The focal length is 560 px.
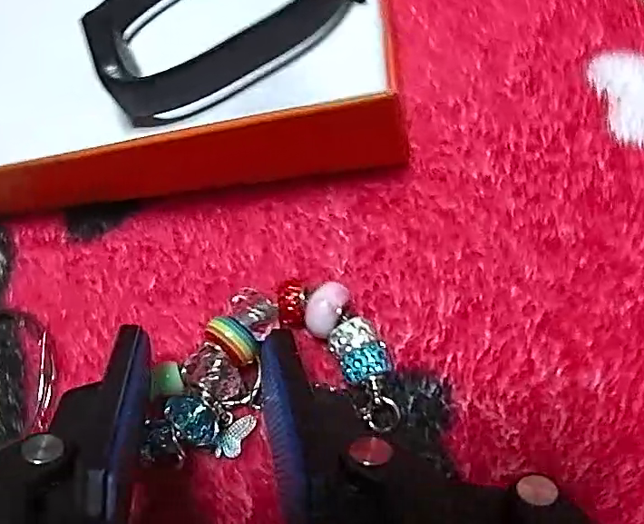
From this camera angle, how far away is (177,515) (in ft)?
0.344

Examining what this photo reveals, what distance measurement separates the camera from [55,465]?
0.227ft

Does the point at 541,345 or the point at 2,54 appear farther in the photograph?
the point at 2,54

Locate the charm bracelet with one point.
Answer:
[230, 341]

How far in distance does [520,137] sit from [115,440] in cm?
10.3

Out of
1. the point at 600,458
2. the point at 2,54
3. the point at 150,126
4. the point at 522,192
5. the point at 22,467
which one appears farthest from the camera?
the point at 2,54

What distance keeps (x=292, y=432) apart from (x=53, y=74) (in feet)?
0.516

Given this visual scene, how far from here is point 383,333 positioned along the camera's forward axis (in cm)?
11.3

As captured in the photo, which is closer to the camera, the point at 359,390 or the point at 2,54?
the point at 359,390

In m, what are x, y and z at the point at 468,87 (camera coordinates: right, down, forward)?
(0.037, -0.041, 0.130)

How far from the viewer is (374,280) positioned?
0.118 meters

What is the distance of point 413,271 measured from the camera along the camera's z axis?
11.7 centimetres

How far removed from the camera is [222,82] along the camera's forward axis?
140 millimetres

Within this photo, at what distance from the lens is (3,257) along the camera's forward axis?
0.147 meters

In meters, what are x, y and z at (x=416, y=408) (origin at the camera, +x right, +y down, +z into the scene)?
(0.019, 0.028, 0.105)

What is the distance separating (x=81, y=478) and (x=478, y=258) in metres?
0.085

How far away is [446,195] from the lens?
12.1 centimetres

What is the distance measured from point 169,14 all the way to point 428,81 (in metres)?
0.093
